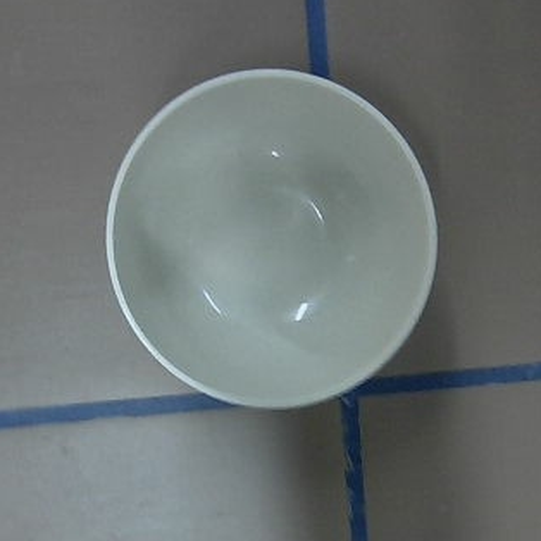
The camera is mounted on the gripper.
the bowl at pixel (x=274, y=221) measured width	14.9 cm
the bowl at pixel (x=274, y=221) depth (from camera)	42.9 cm
